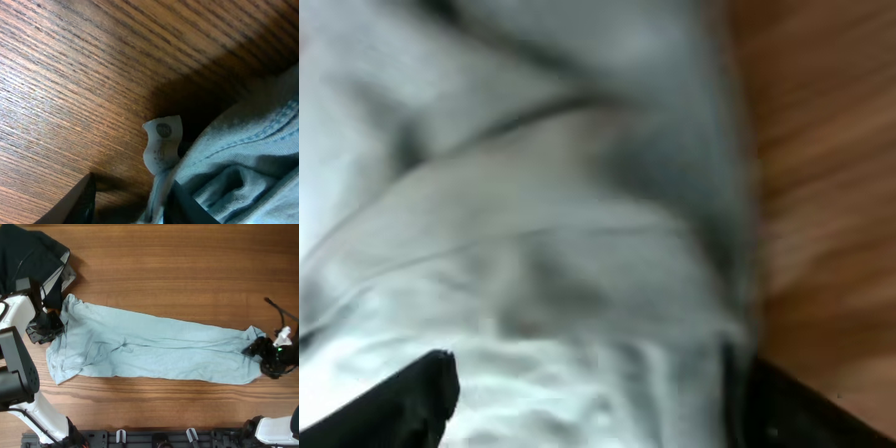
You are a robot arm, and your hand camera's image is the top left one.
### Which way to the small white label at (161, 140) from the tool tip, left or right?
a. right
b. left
a

